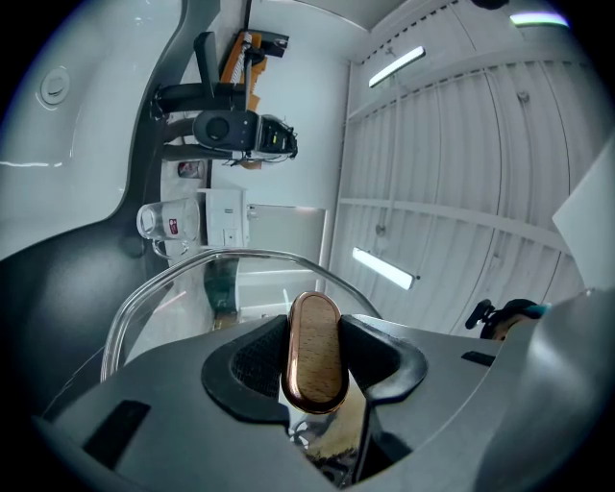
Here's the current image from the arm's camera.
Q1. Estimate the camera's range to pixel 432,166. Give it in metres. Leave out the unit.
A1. 1.41

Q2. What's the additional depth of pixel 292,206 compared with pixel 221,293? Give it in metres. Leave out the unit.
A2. 0.69

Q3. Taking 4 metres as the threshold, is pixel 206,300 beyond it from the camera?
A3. No

